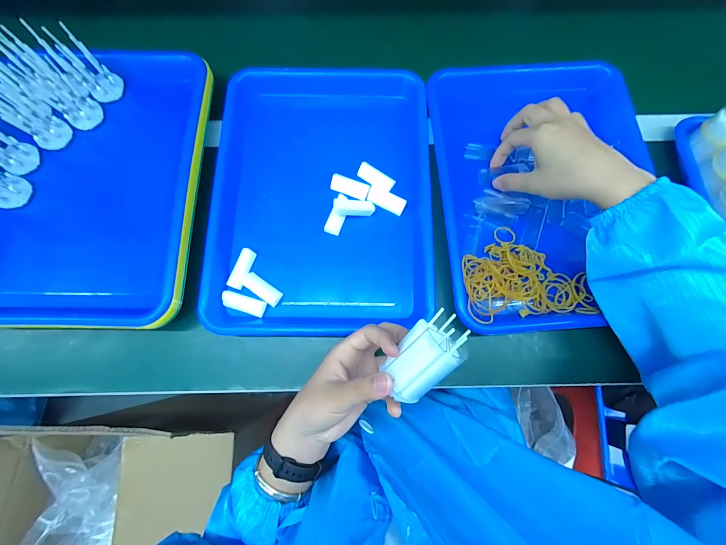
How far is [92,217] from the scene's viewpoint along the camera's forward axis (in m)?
0.425

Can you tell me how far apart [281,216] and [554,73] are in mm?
396

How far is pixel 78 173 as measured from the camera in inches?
15.65

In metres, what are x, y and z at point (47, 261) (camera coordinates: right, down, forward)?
(-0.398, -0.013, 0.390)

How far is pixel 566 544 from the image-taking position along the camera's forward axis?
197 millimetres

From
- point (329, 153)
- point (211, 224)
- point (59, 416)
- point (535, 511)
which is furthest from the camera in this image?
point (59, 416)

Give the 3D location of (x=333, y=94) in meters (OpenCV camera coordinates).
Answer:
(-0.039, -0.235, 0.408)

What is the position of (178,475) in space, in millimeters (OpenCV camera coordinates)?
(-328, 360, 548)

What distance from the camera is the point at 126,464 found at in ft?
1.583

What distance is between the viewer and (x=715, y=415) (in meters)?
0.227

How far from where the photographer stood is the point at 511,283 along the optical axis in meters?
0.345

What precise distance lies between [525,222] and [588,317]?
0.404 feet

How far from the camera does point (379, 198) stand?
371mm

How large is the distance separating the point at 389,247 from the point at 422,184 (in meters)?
0.082

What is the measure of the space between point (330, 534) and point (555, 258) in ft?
1.149

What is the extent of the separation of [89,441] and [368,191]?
747 mm

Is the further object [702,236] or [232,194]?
[232,194]

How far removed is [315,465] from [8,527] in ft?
1.887

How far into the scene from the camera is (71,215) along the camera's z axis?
404 millimetres

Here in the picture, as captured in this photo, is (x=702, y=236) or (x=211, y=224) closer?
(x=702, y=236)

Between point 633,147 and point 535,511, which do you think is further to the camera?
point 633,147

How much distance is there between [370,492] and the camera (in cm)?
26.2

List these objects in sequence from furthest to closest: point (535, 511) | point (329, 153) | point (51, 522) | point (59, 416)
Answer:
point (59, 416) → point (51, 522) → point (329, 153) → point (535, 511)
